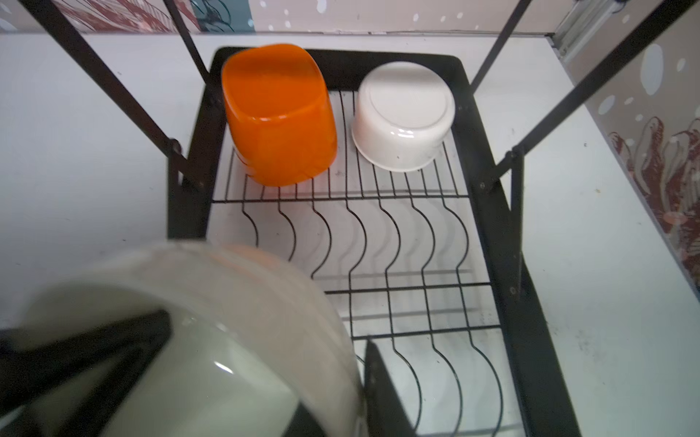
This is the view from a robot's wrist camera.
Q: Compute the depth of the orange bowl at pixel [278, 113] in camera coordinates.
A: around 0.199 m
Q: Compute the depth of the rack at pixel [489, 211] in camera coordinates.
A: around 0.241 m
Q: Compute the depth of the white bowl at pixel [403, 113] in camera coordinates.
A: around 0.239 m
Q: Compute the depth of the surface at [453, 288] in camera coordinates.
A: around 0.242 m
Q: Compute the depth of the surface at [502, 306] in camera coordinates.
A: around 0.226 m
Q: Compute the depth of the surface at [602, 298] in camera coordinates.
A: around 0.262 m
